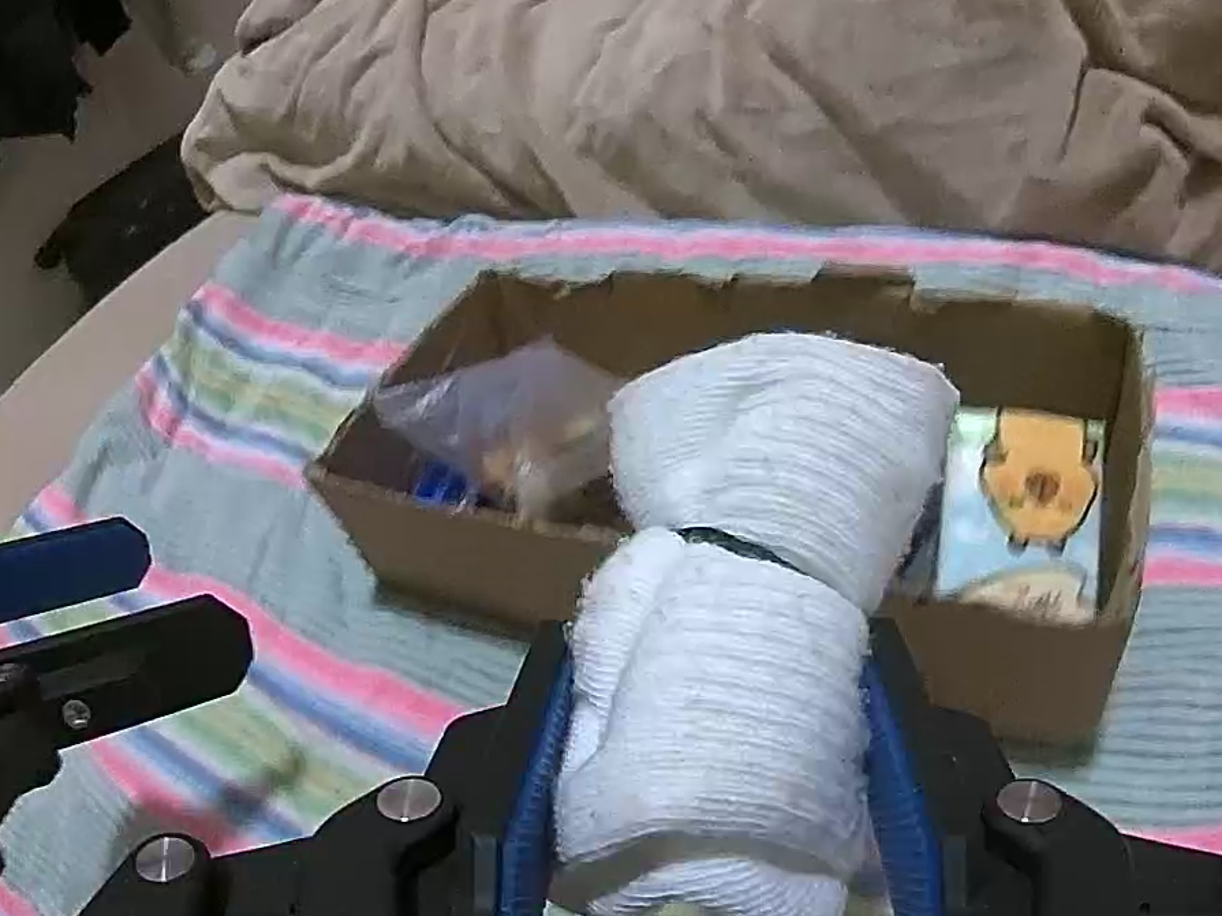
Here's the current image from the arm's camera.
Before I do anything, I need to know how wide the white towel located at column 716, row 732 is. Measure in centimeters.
3.8

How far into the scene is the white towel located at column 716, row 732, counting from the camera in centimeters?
8.8

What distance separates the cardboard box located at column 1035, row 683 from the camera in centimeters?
19.0

